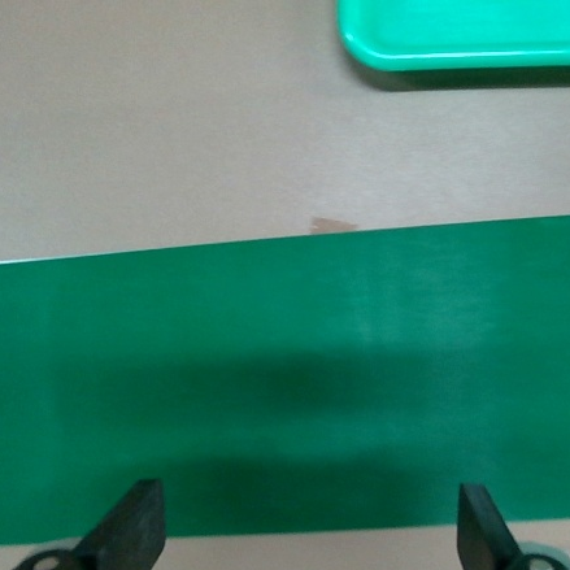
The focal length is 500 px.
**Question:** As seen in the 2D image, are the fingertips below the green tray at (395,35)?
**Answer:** Yes

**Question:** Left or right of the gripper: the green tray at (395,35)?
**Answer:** Right

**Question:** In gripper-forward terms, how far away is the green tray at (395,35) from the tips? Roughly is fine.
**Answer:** 16 cm

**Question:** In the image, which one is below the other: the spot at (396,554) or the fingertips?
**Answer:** The spot at (396,554)

